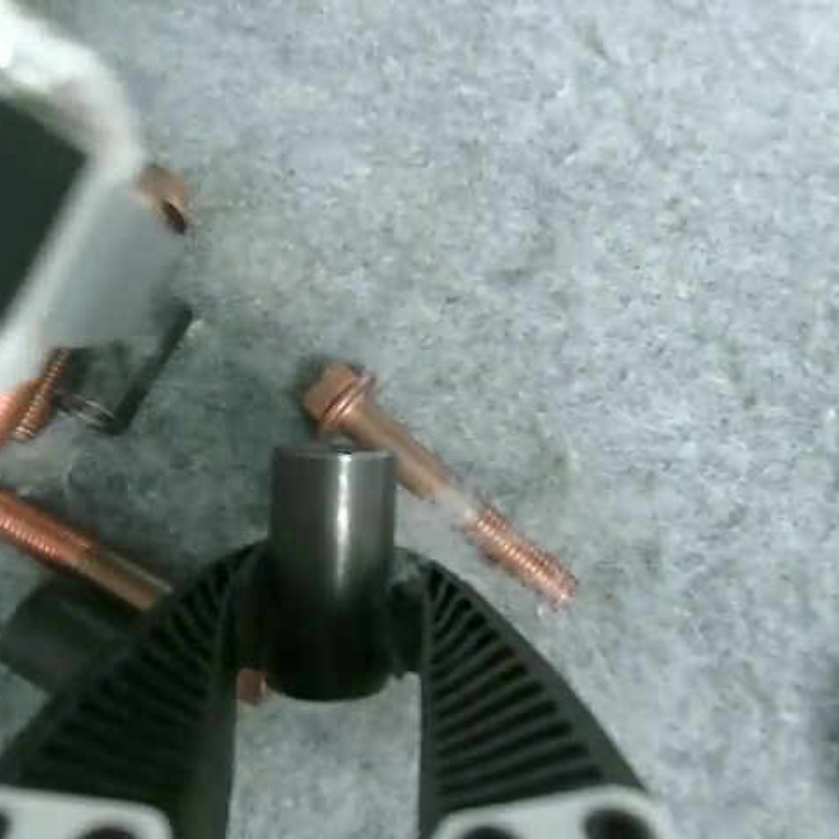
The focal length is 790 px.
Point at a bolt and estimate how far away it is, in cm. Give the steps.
Position in the image: (341, 406)
Endpoints: (320, 379), (531, 586)
Apparent size = √((531 − 320)² + (586 − 379)²) = 296 px
Physical size ≈ 6.3 cm
Distance = focal length × physical size / apparent size = 790 × 6.3 / 296 = 16.8 cm
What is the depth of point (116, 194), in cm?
10.7
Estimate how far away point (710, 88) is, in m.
0.24
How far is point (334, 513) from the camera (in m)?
0.12
